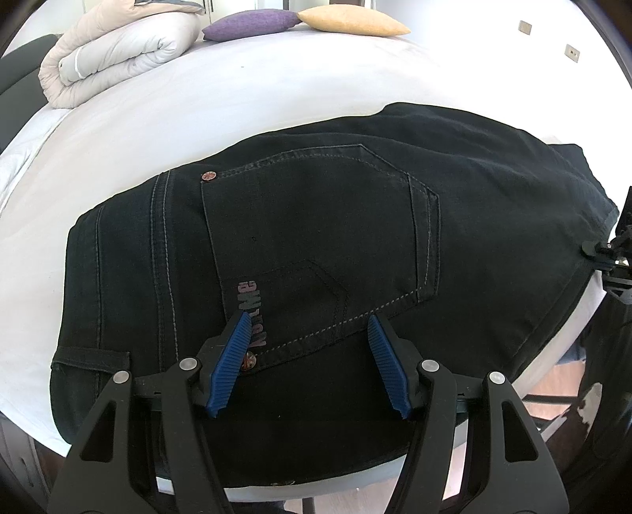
Quick one: depth of the pocket near (316,237) (inches)? Leave out the unit.
=> 5.2
Not the pixel distance, the real one: how far is point (410,308) from the pocket near (316,237) (inches)? Leave out the unit.
=> 2.5
Measure how far point (244,121) and point (278,333) are from each other. In inches, please. Leave out the unit.
=> 8.9
How far away does point (309,109) sit from the point where this was shot (inches)? Leave out the unit.
=> 9.5
Does point (244,121) appear closer to the camera than point (410,308) in this picture?
=> no
